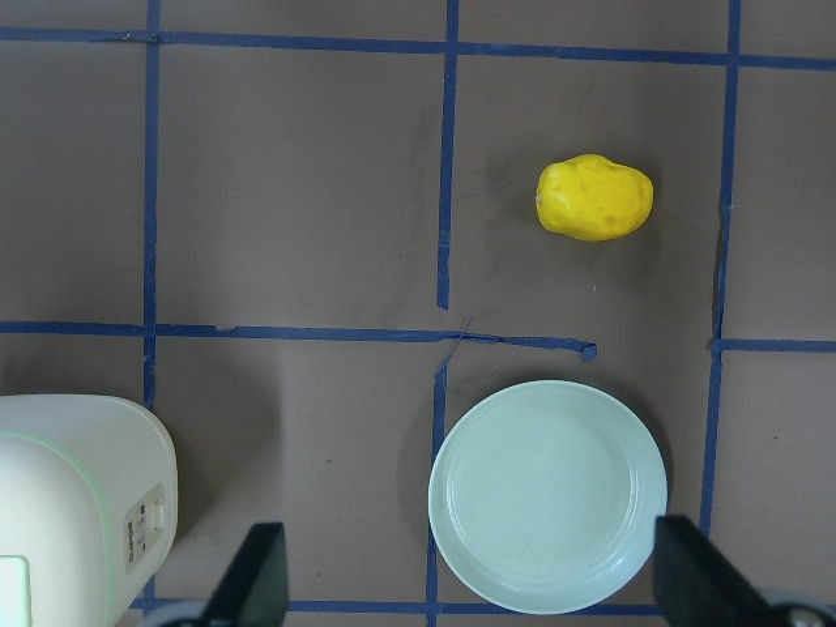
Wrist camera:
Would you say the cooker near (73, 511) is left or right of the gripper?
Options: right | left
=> left
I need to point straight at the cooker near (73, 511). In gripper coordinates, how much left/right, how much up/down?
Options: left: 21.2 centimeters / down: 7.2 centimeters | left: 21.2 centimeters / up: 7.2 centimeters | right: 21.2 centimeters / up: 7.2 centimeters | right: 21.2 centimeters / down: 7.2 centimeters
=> left: 21.2 centimeters / down: 7.2 centimeters
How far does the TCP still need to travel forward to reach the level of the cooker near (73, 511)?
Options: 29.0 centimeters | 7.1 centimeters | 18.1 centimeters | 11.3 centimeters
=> 18.1 centimeters
